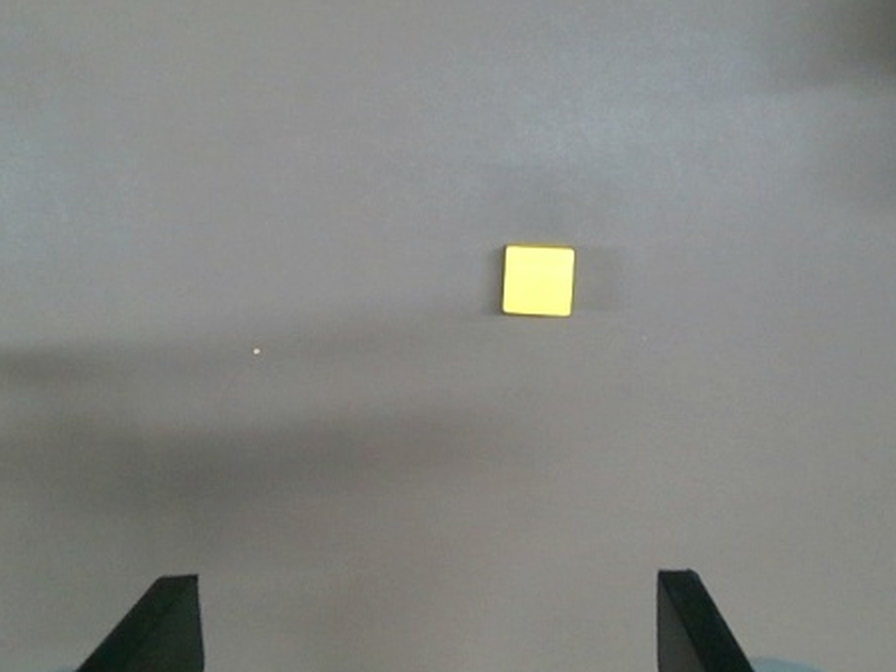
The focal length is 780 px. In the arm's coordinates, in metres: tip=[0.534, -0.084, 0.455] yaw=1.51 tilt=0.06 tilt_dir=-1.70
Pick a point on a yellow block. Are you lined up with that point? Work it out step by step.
Yellow block: at (537, 273)
Going straight down, the gripper lands at: (494, 315)
Error right in the picture ≈ 0.033 m
Error up in the picture ≈ 0.037 m
Picture right, in the arm's axes = (cos(yaw), sin(yaw)) = (cos(1.51), sin(1.51)) = (0.061, 0.998)
Picture up, in the arm's axes = (-sin(yaw), cos(yaw)) = (-0.998, 0.061)
Move = error right * picture right + error up * picture up = 0.033 * (0.061, 0.998) + 0.037 * (-0.998, 0.061) = (-0.035, 0.035) m
Goal = tip + move = (0.534, -0.084) + (-0.035, 0.035) = (0.499, -0.049) m
Distance to move = sqrt((-0.035)^2 + 0.035^2) = 0.049 m
Lined up (within 0.02 m)? 0.049 >= 0.02, so no
